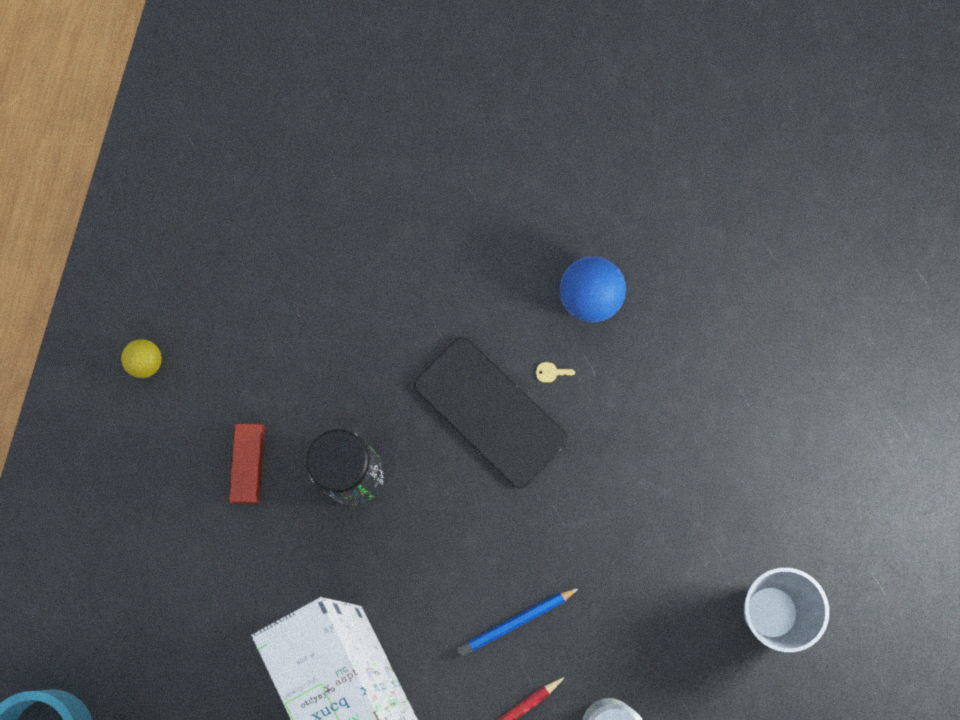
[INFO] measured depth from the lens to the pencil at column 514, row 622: 3.9 feet.
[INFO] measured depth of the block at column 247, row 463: 4.1 feet.
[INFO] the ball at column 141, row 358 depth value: 4.1 feet.
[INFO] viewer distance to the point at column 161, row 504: 4.1 feet.
